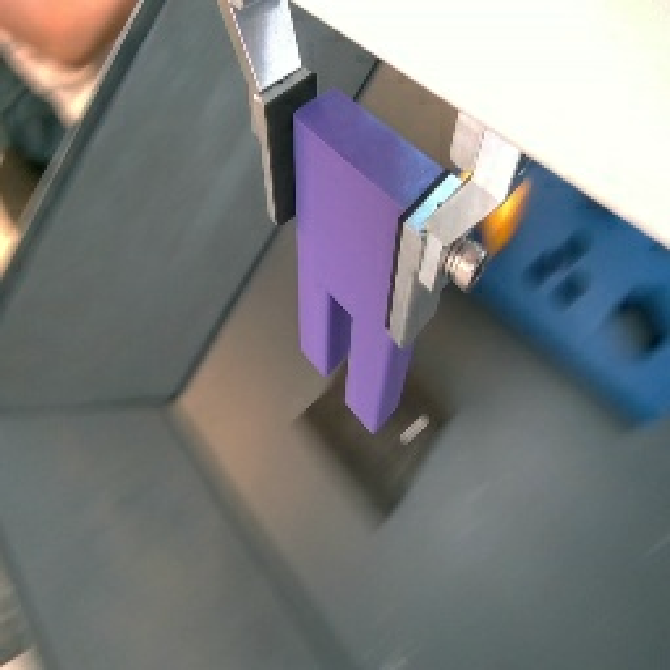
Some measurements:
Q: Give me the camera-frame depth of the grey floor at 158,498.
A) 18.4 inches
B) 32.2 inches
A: A) 18.4 inches
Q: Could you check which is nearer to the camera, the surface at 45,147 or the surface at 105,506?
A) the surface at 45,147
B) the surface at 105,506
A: B) the surface at 105,506
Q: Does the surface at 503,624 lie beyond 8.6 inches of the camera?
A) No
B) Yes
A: B) Yes
